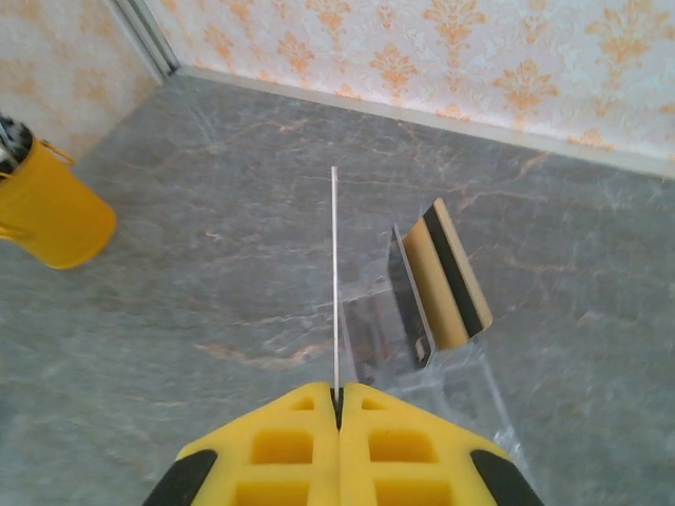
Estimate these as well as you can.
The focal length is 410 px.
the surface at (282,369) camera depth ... 32.9 centimeters
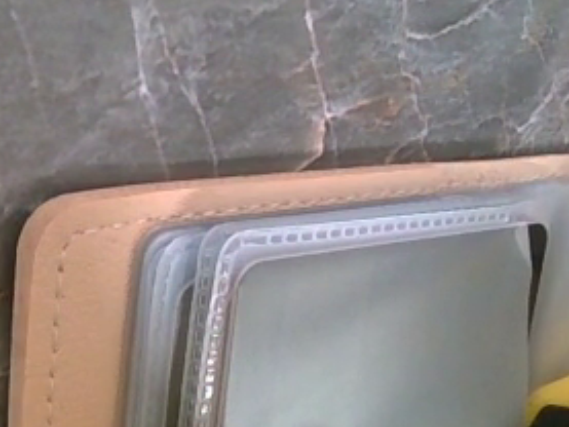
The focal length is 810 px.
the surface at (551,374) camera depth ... 13.9 centimeters
